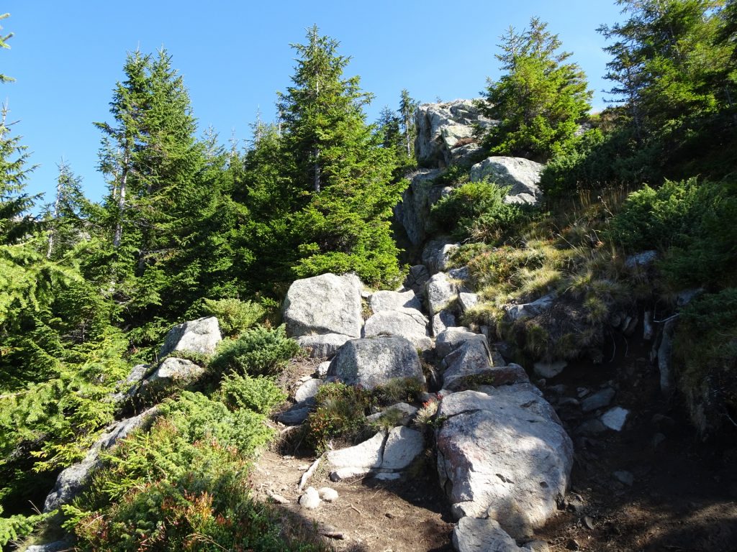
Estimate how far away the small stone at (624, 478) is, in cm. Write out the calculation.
Endpoints: (613, 473), (633, 480)
Physical size ≈ 31.2 cm
Size in pixels = √((633 - 613)² + (480 - 473)²) = 21 px
Focal length ≈ 380 px
Depth = focal length · physical size / size in pixels = 380 · 31.2 / 21 = 564.6 cm
